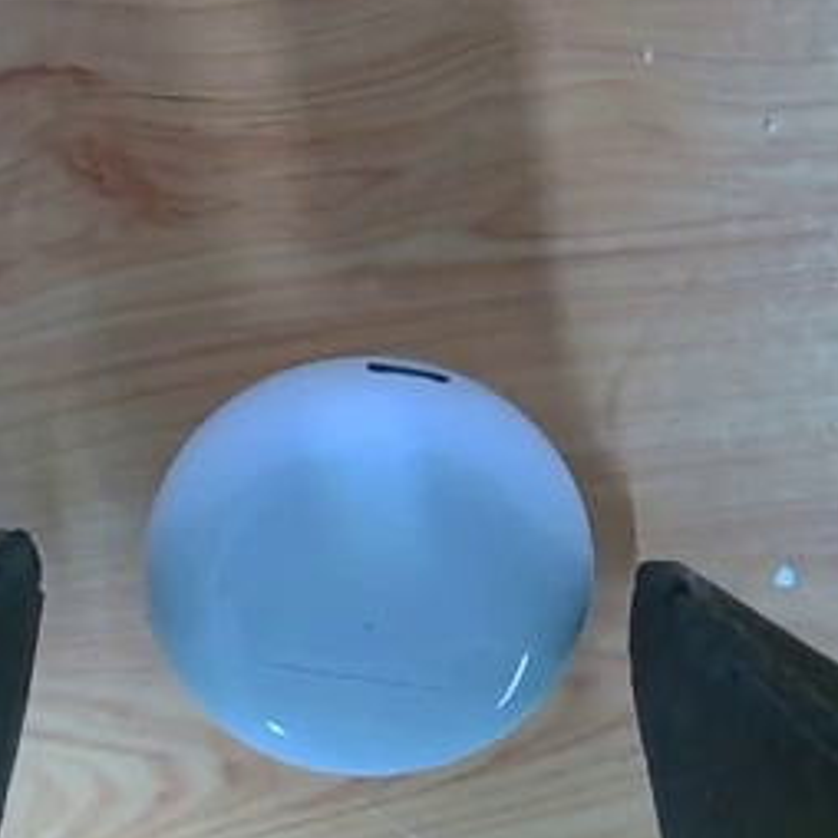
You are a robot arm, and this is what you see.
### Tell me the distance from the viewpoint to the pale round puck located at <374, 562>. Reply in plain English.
Roughly 5 in.

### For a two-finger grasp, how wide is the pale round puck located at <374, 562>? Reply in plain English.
My estimate is 2 in.

